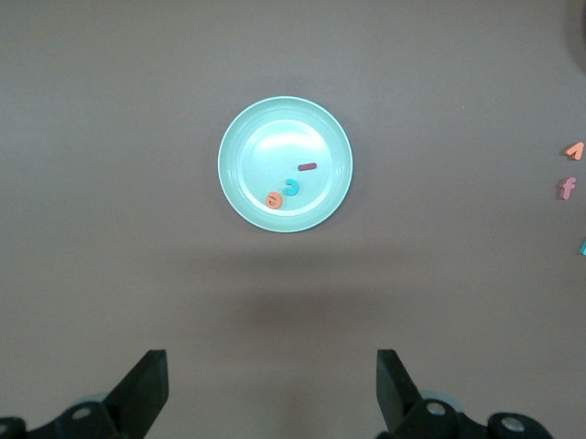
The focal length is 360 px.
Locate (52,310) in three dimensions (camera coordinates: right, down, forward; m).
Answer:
(-0.406, 0.146, 0.587)

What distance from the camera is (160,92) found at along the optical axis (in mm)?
534

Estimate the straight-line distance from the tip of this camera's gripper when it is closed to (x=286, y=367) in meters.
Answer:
0.460

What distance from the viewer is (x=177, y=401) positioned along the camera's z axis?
0.604 meters

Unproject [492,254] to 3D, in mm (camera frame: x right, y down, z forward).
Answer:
(308, 49, 553)

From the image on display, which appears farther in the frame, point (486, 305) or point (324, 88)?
point (486, 305)

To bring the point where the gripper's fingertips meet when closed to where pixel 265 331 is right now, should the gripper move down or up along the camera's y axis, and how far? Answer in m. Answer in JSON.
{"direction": "down", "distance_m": 0.115}

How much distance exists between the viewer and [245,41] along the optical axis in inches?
20.50

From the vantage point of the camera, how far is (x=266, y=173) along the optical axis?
1.763 feet

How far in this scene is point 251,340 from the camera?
584 millimetres

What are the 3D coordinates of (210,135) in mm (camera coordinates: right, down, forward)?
(-131, -134, 541)

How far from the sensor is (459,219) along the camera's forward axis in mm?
547

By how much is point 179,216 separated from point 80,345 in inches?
11.24

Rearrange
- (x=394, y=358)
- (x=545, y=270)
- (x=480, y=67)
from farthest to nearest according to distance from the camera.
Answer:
1. (x=545, y=270)
2. (x=480, y=67)
3. (x=394, y=358)

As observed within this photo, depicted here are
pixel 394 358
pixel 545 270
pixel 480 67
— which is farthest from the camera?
pixel 545 270

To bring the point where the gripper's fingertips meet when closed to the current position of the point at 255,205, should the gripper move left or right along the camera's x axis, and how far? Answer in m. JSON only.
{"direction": "left", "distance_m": 0.050}

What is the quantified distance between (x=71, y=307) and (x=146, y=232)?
186 millimetres

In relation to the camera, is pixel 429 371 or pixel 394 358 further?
pixel 429 371

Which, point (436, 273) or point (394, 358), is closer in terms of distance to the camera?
point (394, 358)

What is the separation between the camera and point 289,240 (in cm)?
55.9

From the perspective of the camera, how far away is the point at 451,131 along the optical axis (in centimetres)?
52.9

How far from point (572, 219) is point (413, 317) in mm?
287

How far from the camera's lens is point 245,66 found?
52.5 cm

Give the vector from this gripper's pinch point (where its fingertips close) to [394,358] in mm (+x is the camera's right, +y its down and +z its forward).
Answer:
(49, -9, -26)

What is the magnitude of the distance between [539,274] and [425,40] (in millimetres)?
402

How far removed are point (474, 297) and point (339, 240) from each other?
0.237 meters

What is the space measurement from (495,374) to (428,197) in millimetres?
318
